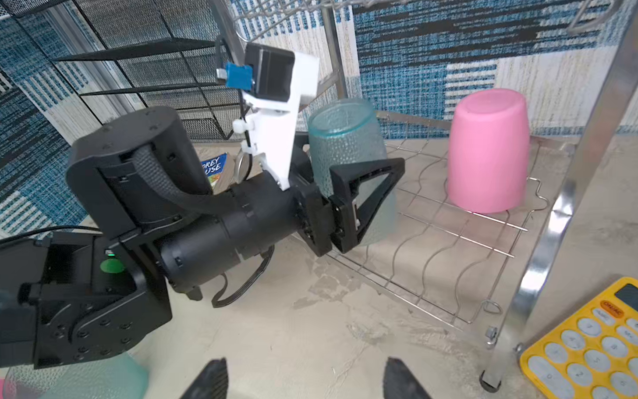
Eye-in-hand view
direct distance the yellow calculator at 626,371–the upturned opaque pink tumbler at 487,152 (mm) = 201
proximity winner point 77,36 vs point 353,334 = point 353,334
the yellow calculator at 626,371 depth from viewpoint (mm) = 250
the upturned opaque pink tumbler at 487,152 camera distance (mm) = 296
